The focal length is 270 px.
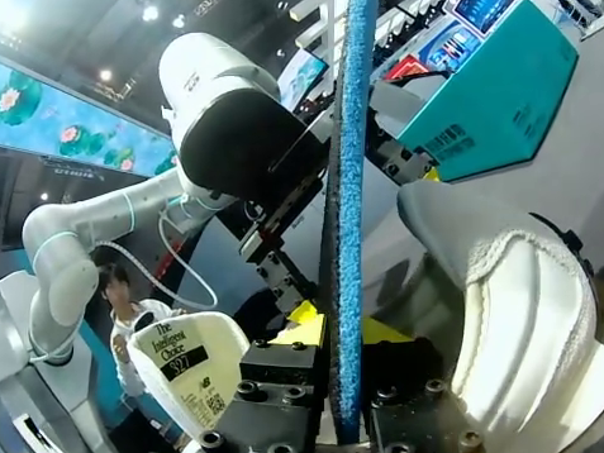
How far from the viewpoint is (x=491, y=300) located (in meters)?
0.063

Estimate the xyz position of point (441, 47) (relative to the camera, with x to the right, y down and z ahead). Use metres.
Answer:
(3.526, -4.824, 5.276)

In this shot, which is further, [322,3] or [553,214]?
[322,3]

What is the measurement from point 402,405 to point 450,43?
26.361 feet

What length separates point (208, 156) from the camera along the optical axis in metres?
0.143

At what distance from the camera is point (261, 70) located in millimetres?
213

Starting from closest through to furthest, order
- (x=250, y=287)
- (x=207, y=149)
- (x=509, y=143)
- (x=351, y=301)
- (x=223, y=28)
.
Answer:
1. (x=351, y=301)
2. (x=207, y=149)
3. (x=509, y=143)
4. (x=250, y=287)
5. (x=223, y=28)

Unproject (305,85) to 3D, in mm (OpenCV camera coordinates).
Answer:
(0, -3550, 6138)

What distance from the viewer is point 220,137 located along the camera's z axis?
0.138 meters

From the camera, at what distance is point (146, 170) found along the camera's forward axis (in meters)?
5.852

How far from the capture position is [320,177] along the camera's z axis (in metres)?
0.189

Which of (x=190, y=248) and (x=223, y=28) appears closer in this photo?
(x=190, y=248)

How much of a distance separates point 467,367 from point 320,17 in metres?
7.935

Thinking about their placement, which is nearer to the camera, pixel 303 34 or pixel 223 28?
pixel 223 28

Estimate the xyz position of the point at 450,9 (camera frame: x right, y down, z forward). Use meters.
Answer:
(3.614, -5.756, 4.495)

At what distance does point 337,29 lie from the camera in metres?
5.884

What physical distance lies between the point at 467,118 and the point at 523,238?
0.966 ft

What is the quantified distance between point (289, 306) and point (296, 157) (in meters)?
0.096

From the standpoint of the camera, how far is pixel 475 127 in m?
0.279

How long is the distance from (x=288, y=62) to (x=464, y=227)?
769.6 centimetres

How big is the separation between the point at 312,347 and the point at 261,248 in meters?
0.110

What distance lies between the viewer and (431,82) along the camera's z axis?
234.4 centimetres

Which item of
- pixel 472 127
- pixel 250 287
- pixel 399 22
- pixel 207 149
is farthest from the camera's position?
pixel 399 22
